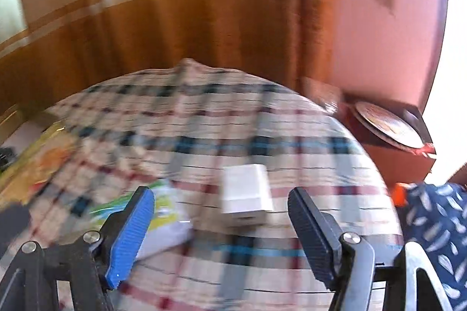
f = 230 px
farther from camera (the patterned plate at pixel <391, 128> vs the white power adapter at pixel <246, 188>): patterned plate
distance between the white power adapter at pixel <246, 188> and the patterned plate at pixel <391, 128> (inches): 24
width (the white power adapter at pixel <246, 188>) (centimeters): 4
